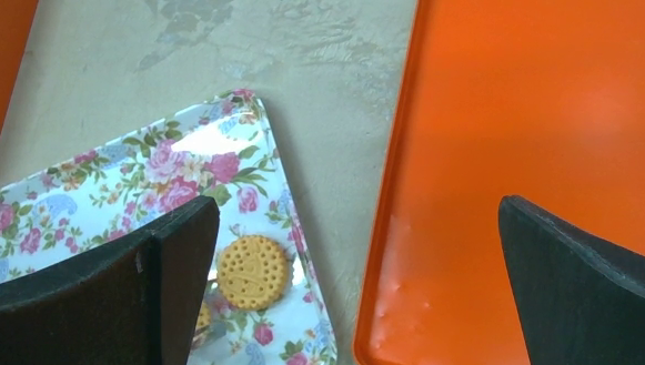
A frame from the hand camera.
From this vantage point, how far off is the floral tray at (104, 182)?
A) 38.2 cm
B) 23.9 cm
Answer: A)
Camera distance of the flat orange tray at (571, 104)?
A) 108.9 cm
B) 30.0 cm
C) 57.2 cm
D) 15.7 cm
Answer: B)
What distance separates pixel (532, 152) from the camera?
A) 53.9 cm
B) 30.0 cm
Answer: B)
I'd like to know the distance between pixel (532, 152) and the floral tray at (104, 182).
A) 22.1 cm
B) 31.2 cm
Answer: B)
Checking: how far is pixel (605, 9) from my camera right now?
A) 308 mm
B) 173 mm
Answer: A)
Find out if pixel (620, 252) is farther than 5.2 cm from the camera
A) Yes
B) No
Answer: A)
